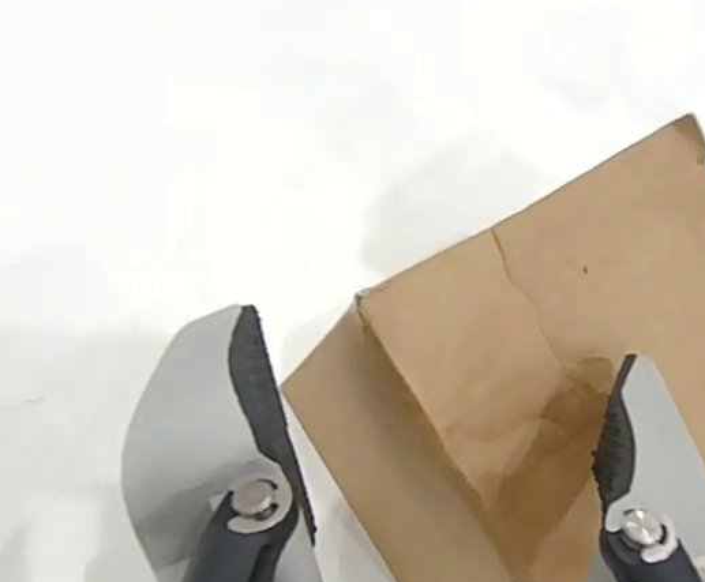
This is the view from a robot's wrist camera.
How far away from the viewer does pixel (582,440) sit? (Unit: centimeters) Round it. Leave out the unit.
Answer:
12
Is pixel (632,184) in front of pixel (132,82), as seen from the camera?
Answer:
yep
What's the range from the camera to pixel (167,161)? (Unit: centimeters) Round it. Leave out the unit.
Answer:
20
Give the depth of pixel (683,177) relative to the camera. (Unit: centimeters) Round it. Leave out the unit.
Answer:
14
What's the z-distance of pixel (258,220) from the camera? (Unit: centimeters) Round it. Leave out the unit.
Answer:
21
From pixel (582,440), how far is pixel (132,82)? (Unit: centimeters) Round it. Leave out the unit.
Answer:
17
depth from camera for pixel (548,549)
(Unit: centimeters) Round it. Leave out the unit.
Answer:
11
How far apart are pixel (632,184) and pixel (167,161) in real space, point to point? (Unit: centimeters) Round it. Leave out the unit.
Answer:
13
